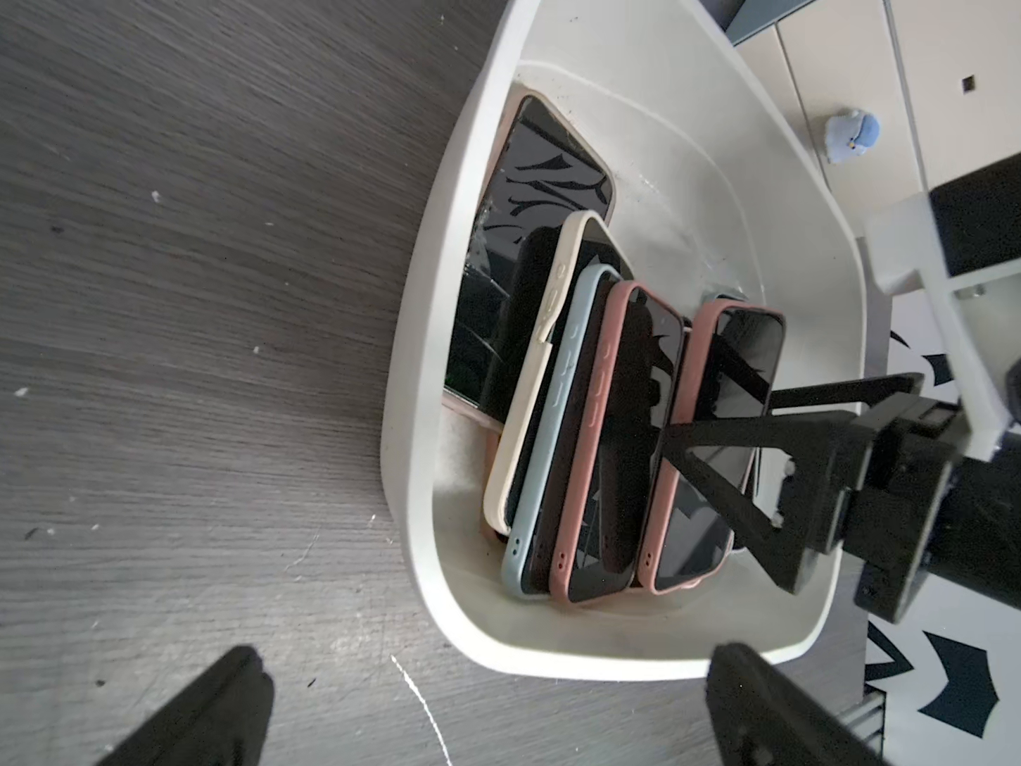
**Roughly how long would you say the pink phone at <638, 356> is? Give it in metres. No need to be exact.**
0.14 meters.

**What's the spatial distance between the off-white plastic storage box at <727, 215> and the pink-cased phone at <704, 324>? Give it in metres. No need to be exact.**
0.15 meters.

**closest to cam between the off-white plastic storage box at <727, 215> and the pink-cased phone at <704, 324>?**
The pink-cased phone.

